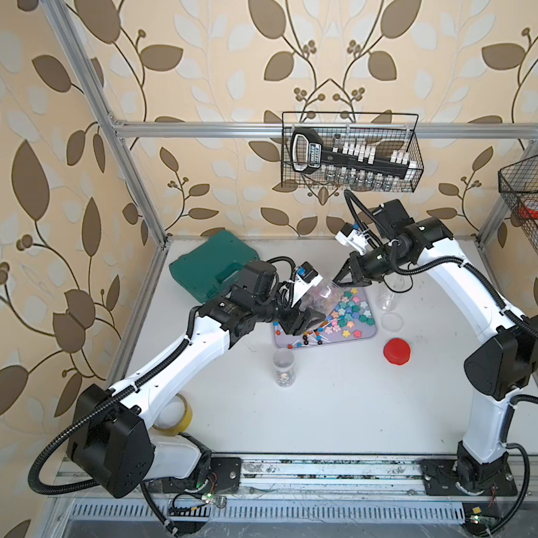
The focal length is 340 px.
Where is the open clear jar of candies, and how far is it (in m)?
(283, 360), 0.846 m
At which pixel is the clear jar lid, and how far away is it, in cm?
(392, 322), 101.2 cm
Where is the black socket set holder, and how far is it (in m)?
(358, 164), 0.849 m
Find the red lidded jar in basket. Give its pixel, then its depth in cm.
(533, 210), 82.5 cm
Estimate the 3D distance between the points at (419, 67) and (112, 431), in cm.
96.3
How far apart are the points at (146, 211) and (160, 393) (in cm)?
85.0
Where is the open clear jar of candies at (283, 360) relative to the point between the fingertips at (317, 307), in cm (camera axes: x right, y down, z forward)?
-8.2, 14.2, 6.9
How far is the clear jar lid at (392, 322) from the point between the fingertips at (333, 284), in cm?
32.3
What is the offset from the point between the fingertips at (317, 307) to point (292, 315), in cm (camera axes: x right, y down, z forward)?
-5.6, 0.9, -8.8
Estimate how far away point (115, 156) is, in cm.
98.1
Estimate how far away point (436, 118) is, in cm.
91.9
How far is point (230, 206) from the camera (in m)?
1.16
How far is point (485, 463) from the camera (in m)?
0.63
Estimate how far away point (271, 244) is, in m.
1.21
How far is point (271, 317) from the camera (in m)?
0.67
